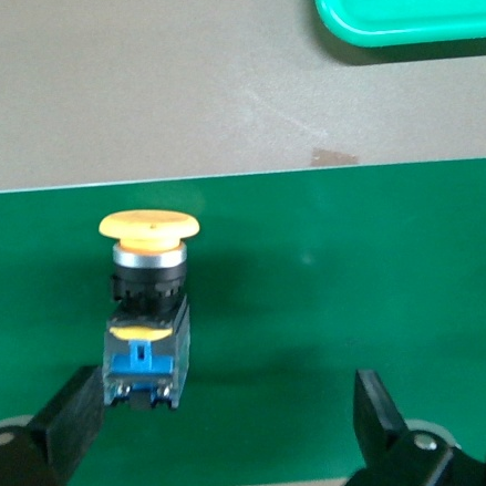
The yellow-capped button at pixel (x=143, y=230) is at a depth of 16.2 centimetres.
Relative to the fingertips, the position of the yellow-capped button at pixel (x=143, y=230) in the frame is higher.
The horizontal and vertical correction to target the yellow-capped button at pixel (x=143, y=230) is 3.4 centimetres left and 5.7 centimetres up.
